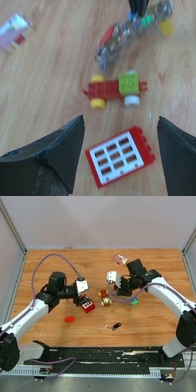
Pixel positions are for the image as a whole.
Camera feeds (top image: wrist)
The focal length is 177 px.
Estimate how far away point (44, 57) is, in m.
0.411
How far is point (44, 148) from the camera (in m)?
0.080
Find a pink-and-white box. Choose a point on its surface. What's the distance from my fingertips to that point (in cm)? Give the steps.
Where the fingertips would meet: pixel (120, 120), depth ≈ 14.9 cm
Pink-and-white box: pixel (13, 33), depth ≈ 42.8 cm
Ahead = object depth - fingertip depth = 42.8 - 14.9 = 27.9 cm
Right of the fingertips ≈ -26.5 cm
Down from the fingertips ≈ -18.0 cm
Total distance = sqrt(ahead^2 + right^2 + down^2) = sqrt(27.9^2 + (-26.5)^2 + (-18.0)^2) = 42.5 cm
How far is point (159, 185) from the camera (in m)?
0.282
